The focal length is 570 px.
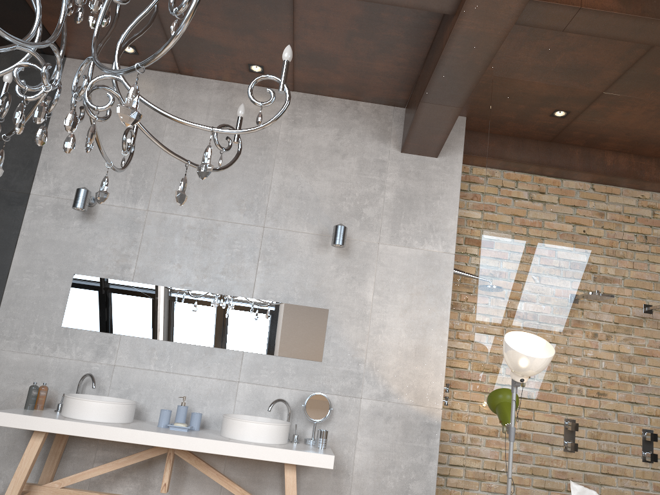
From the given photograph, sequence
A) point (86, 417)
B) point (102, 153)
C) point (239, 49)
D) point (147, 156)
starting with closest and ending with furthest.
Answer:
point (102, 153), point (86, 417), point (239, 49), point (147, 156)

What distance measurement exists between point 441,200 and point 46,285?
2.96 m

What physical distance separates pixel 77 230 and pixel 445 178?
2774 mm

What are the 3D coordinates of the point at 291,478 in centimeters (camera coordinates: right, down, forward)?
(-23, 138, 342)

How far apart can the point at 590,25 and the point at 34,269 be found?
3862 millimetres

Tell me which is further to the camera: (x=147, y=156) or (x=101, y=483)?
(x=147, y=156)

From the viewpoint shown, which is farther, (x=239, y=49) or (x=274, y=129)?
(x=274, y=129)

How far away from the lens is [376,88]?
4.30 m

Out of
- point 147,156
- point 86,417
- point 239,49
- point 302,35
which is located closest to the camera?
point 86,417

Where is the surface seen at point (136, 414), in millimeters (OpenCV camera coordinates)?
(-1322, 1141, 3900)

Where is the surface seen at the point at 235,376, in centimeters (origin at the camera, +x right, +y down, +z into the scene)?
(-66, 90, 399)

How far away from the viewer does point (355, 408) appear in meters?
4.00

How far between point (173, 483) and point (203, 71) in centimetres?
299

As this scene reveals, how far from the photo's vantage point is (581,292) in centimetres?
363

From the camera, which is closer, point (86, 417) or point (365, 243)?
point (86, 417)

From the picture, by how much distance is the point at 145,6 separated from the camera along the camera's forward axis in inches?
145

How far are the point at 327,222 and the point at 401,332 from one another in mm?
976

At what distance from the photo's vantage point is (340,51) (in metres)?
3.89

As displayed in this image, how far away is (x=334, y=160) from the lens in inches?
173

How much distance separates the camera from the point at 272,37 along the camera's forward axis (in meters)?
3.83

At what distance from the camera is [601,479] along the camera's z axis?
3.38 metres

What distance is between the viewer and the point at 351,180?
172 inches

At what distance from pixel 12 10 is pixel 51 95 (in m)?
0.76
